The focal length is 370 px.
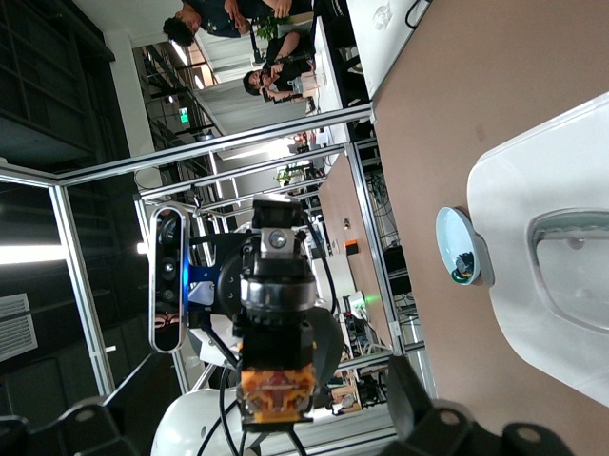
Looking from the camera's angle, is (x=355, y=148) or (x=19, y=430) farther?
(x=355, y=148)

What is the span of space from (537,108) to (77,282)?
141.3cm

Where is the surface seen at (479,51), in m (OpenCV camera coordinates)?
(0.292, -0.302, 0.618)

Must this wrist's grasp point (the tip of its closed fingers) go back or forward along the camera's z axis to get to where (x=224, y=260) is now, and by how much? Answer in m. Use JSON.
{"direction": "forward", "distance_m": 0.149}

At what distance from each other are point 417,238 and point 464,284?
1.157ft

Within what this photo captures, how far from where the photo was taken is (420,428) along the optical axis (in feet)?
0.33

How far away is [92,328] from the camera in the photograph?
1.29 m

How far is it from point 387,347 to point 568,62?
1.99m

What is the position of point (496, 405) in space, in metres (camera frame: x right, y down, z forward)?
(0.448, 0.417, 0.864)

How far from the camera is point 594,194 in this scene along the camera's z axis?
258mm

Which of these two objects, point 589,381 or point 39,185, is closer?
point 589,381

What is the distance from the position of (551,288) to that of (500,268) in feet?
0.25

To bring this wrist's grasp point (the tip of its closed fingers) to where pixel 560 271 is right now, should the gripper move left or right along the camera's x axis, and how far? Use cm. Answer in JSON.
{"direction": "right", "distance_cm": 22.5}

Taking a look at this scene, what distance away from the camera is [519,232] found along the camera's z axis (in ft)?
1.16

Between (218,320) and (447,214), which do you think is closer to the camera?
(218,320)

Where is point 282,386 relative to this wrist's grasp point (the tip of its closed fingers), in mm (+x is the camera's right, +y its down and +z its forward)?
(-1, 14, 9)

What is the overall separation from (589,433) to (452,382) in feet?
2.01

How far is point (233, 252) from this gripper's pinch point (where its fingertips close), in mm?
162

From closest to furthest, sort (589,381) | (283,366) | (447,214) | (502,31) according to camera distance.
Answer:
(283,366) → (589,381) → (502,31) → (447,214)

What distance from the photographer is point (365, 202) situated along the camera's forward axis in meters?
1.99

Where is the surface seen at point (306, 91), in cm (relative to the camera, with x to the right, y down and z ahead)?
(0.0, -100.2, 266.6)

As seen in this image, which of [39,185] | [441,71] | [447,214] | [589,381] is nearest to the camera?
[589,381]

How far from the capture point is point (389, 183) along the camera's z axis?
135.7cm

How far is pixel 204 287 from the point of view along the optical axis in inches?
12.29

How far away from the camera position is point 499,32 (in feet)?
1.83

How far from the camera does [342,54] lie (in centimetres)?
223.4

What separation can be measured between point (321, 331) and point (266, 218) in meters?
0.23
